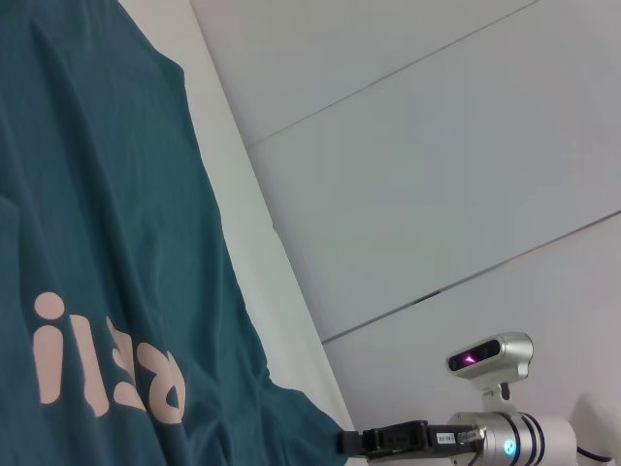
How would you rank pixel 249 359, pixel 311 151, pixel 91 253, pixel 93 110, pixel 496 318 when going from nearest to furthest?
pixel 91 253 → pixel 93 110 → pixel 249 359 → pixel 496 318 → pixel 311 151

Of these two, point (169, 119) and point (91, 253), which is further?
point (169, 119)

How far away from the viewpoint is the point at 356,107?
1.033 meters

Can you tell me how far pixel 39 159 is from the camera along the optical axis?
13.42 inches

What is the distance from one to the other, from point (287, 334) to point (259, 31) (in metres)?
0.650

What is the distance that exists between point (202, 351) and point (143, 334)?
90 millimetres

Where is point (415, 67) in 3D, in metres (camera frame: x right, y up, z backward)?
(0.191, 0.291, -1.017)

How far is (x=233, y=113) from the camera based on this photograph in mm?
1107

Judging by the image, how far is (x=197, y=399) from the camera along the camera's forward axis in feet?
1.247

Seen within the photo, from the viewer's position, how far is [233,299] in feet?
1.835

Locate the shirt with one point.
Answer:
[117,194]

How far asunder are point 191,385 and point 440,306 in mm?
599

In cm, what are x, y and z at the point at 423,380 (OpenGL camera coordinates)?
(17.9, -21.5, -89.2)

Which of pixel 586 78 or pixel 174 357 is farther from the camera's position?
pixel 586 78

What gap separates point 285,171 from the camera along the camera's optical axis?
1044 mm

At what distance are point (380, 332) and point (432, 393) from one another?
0.117m

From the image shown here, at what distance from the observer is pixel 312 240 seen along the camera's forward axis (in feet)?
3.271

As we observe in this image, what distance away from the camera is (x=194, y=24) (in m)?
1.104
